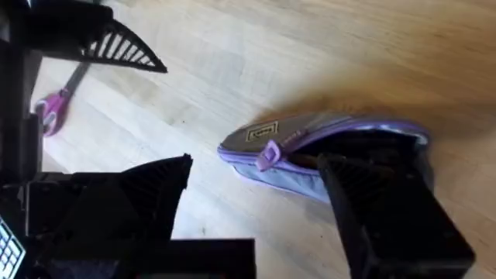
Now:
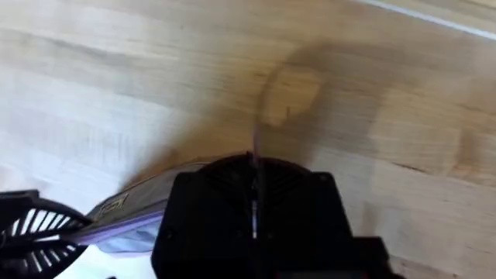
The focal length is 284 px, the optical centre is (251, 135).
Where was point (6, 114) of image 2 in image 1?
[174, 39]
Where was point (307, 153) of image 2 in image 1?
[472, 122]
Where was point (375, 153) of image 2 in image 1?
out of view
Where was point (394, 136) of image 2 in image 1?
out of view
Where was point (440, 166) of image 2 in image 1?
out of view
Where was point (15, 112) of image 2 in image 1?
[182, 39]
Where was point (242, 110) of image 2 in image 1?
[410, 68]
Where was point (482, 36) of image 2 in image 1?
out of view
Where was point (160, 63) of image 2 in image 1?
[335, 12]
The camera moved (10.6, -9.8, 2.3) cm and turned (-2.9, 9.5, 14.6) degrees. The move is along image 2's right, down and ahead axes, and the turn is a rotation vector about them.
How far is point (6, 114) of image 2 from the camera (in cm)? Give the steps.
In image 1: (174, 39)
Lens distortion: small
With the camera's turn undone = (174, 39) rotated by (2.9, -9.5, -14.6) degrees = (93, 46)
Parallax in x = 93 - 6 = 87 px
Pixels from centre = 93 - 251 = -158 px
Depth = (focal length * move right - pixels from centre * move ahead) / parallax = (284 * 10.6 - (-158) * 2.3) / 87 = (3010.4 - (-363.4)) / 87 = 3373.8 / 87 = 38.8 cm
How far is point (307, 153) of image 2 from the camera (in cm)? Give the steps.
In image 1: (472, 122)
Lens distortion: small
With the camera's turn undone = (472, 122) rotated by (2.9, -9.5, -14.6) degrees = (395, 65)
Parallax in x = 395 - 307 = 88 px
Pixels from centre = 395 - 251 = 144 px
Depth = (focal length * move right - pixels from centre * move ahead) / parallax = (284 * 10.6 - 144 * 2.3) / 88 = (3010.4 - 331.2) / 88 = 2679.2 / 88 = 30.4 cm
